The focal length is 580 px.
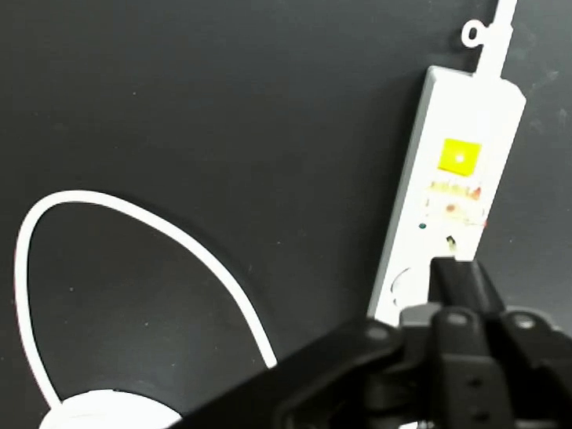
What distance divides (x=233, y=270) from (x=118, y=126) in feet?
0.39

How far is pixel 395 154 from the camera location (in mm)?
352

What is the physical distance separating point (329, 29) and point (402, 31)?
41 mm

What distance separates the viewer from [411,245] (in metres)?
0.35

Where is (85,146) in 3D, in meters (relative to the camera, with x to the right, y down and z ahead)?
(-0.122, -0.042, 0.374)

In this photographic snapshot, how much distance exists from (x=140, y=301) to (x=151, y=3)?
0.657ft

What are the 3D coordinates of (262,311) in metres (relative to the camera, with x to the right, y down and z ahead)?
(-0.016, 0.069, 0.411)

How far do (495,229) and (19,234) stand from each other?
31.7 cm

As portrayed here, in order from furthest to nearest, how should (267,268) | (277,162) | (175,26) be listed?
(267,268)
(277,162)
(175,26)

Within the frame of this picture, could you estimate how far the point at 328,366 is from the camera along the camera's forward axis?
0.11 meters

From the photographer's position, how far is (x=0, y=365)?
459 mm

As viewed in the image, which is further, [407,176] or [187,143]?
[187,143]

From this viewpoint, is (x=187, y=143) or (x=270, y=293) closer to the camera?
(x=187, y=143)

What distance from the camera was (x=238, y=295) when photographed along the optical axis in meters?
0.39

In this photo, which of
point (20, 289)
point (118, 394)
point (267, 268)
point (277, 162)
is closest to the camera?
point (277, 162)

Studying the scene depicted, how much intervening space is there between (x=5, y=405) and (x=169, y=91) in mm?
296

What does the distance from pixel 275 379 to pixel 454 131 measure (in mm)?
235

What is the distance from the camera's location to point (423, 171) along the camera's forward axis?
1.055 feet

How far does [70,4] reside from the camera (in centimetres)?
33.8

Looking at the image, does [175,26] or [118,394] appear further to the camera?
[118,394]

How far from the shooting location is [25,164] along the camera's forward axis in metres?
0.38

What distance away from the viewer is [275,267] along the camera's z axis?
0.40m

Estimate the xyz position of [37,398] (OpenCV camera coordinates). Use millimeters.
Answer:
(-191, 143, 469)
